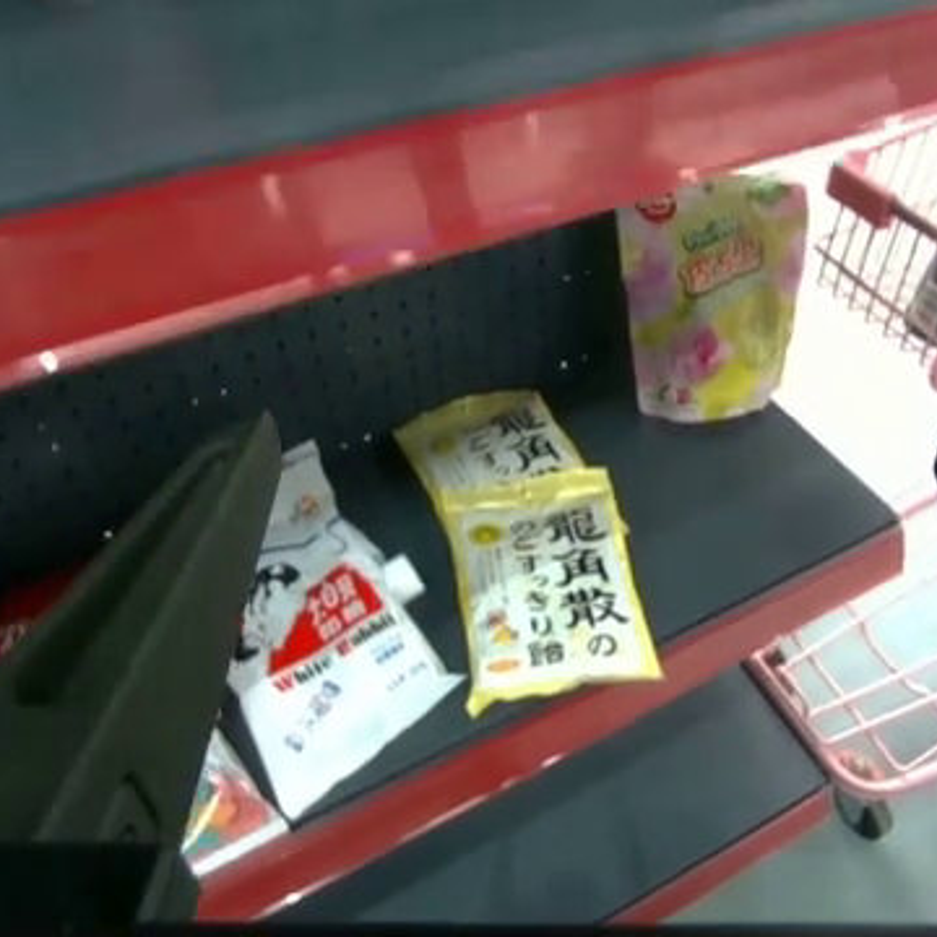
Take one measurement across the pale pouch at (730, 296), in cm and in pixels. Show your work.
Physical size ≈ 14.8 cm
Edges: (629, 307), (797, 290)
Apparent size = √((797 - 629)² + (307 - 290)²) = 169 px
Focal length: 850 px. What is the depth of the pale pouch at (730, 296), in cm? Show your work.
Distance from the camera = focal length · physical size / apparent size = 850 · 14.8 / 169 = 74.4 cm
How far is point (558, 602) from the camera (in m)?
0.594
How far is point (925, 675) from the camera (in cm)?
115.6
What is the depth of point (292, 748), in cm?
52.6
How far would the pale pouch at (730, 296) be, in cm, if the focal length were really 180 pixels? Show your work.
Distance from the camera = focal length · physical size / apparent size = 180 · 14.8 / 169 = 15.8 cm
